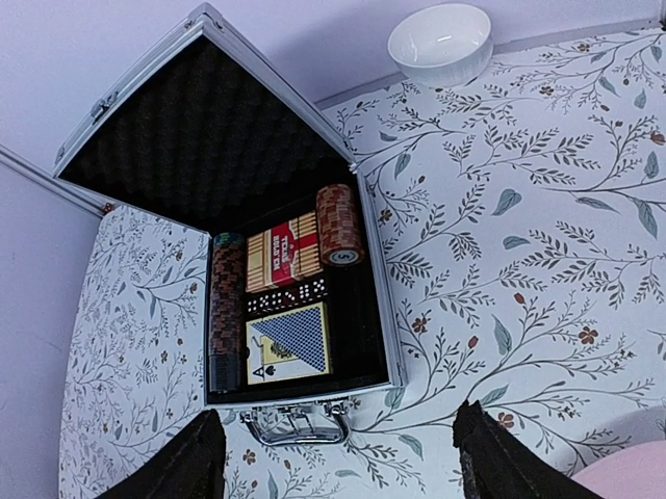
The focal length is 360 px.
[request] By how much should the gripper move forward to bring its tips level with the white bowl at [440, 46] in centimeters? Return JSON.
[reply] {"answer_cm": 36.0}
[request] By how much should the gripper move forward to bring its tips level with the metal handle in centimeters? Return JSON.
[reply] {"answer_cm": 12.3}
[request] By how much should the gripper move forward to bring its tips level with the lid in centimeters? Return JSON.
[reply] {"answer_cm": 21.3}
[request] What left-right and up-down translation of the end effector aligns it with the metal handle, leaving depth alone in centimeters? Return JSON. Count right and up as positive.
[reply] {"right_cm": -1.8, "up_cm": -18.3}
